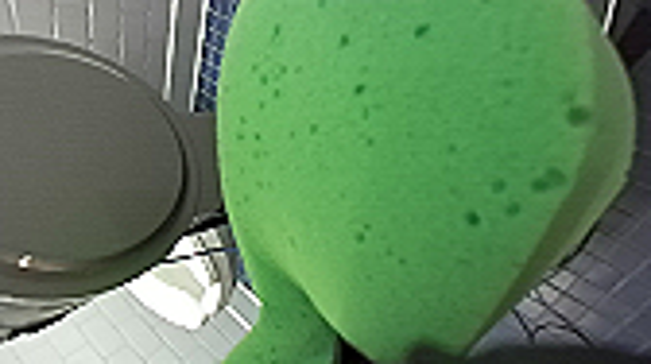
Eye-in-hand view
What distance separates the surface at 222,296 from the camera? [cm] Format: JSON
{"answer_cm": 79.0}

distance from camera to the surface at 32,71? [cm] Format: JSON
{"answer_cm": 15.8}

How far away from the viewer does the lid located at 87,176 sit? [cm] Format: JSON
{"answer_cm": 16.4}

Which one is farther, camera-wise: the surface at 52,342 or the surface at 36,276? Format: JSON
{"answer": "surface at 52,342"}

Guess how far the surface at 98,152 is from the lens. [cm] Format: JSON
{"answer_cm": 16.9}

